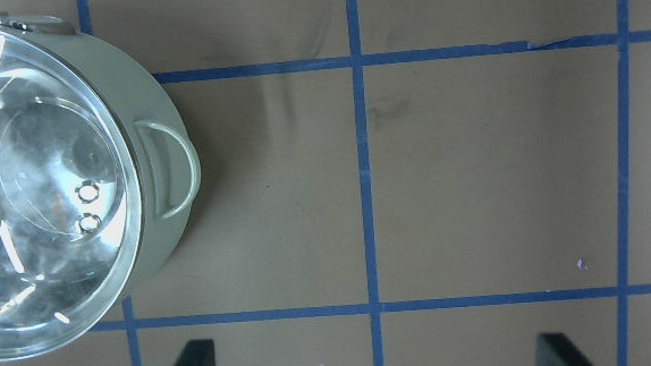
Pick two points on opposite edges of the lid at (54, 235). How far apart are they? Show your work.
Physical span: about 21.7 cm
Edge pixels: (54, 56), (54, 348)
Span in the image = 348 - 56 = 292 px
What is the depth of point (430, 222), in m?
0.496
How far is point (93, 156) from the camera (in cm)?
44.4
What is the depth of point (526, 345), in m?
0.513
